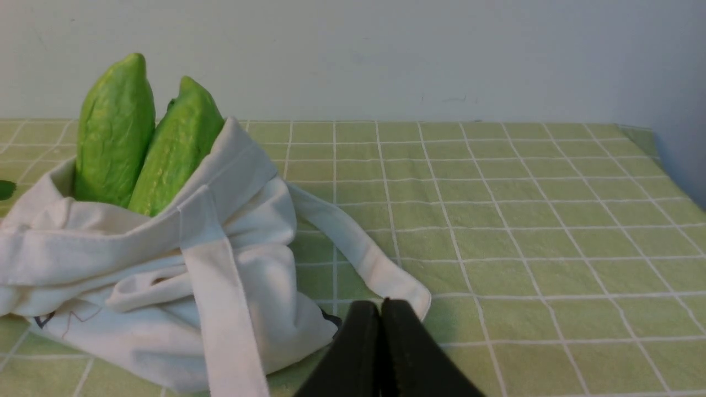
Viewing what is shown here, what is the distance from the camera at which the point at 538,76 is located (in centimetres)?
54.6

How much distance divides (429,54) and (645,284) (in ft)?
0.994

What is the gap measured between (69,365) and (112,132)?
0.462 feet

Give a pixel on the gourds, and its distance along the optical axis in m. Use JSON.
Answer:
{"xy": [143, 137], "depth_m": 0.305}

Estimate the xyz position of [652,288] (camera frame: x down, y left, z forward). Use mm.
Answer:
(58, -209, 365)

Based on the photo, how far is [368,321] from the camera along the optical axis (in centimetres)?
10.2

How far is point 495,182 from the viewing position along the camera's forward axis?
1.571 ft

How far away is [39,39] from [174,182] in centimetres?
34.8

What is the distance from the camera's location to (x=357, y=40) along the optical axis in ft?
1.697

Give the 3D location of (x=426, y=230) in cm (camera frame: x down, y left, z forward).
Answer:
(1.9, -5.2, 41.4)

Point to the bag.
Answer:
[166, 275]

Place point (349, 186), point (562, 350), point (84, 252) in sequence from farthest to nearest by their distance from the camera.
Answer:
point (349, 186), point (562, 350), point (84, 252)

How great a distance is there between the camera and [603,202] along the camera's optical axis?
456mm

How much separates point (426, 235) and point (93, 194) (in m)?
0.240

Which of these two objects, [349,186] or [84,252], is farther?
[349,186]

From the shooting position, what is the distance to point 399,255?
385 mm

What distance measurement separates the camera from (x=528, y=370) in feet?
0.988

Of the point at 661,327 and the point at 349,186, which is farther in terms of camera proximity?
the point at 349,186

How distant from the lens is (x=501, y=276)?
36.9cm
